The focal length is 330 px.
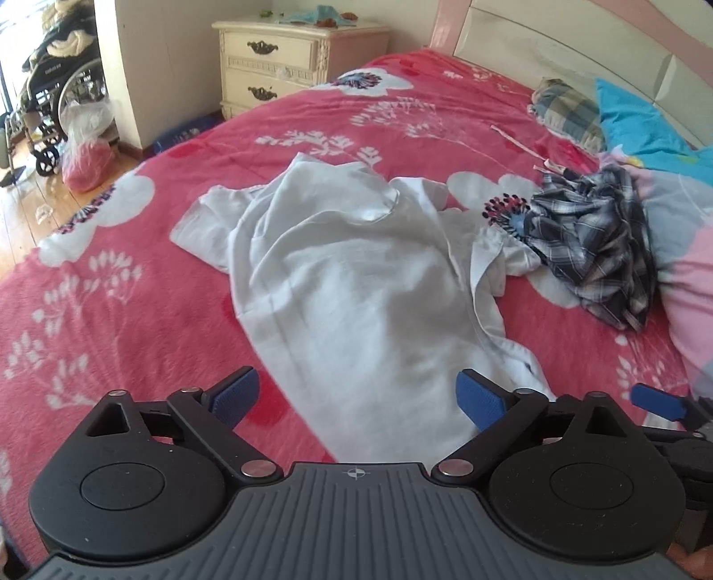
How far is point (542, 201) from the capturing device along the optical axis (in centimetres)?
38.6

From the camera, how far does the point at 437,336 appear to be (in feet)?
0.833

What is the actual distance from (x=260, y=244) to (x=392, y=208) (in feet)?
0.416

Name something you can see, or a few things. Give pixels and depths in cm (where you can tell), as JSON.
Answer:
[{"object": "red floral bedspread", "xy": [112, 290], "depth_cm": 26.9}, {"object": "wheelchair", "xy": [54, 89]}, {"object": "bunched dark plaid garment", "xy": [597, 241], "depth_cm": 29.9}, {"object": "blue pillow", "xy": [642, 130]}, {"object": "plastic bag", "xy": [87, 147], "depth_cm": 94.8}, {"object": "plaid pillow", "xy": [566, 112], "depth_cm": 60.0}]

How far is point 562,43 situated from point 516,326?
0.931 metres

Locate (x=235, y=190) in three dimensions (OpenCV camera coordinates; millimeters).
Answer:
(-133, -112, 335)

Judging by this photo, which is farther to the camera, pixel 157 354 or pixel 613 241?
pixel 613 241

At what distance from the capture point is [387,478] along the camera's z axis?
0.059m

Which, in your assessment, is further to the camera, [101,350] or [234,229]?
[234,229]

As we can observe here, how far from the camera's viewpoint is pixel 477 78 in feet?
2.429

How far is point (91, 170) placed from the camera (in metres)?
0.996

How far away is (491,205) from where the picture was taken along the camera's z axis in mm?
426

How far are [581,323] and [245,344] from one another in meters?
0.359

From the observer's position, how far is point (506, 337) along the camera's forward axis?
11.78 inches

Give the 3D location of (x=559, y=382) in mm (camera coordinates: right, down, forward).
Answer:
(198, 87, 275)

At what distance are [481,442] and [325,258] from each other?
0.709ft

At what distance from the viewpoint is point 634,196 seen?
36.1 cm

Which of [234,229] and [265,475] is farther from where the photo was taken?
[234,229]
